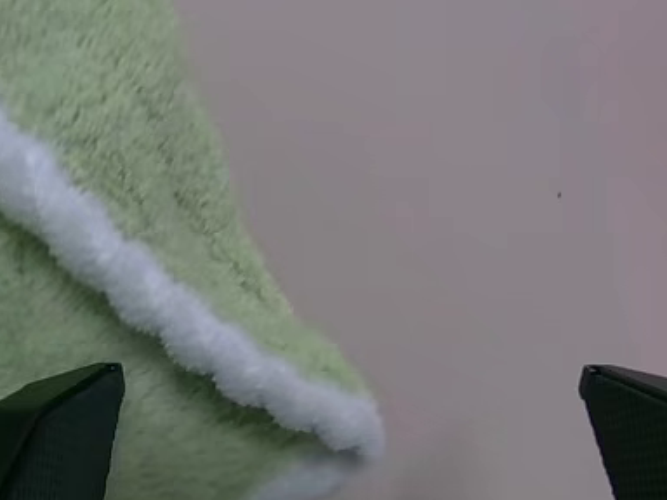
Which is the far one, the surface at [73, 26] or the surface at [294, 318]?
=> The surface at [294, 318] sits farther back.
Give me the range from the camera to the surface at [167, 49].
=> Roughly 106 mm.
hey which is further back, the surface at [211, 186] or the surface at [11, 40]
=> The surface at [211, 186] is the more distant one.
